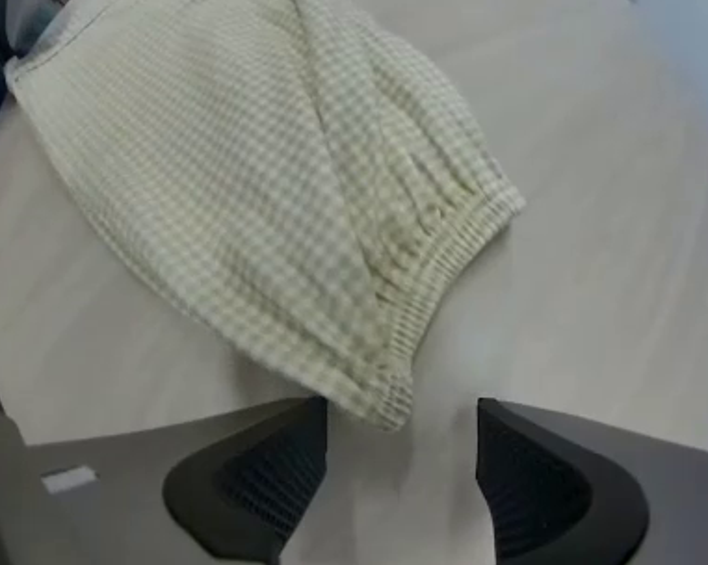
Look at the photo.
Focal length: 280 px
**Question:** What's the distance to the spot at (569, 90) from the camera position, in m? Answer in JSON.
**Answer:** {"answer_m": 0.143}

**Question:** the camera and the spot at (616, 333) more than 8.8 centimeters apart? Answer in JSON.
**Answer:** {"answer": true}

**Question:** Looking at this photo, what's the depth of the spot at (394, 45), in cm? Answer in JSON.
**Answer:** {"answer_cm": 11.4}

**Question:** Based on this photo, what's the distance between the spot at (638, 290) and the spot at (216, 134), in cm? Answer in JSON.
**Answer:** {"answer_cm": 25.5}

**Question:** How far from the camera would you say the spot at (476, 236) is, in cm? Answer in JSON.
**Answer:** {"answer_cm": 11.3}

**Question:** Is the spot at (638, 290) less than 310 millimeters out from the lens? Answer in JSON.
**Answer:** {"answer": true}

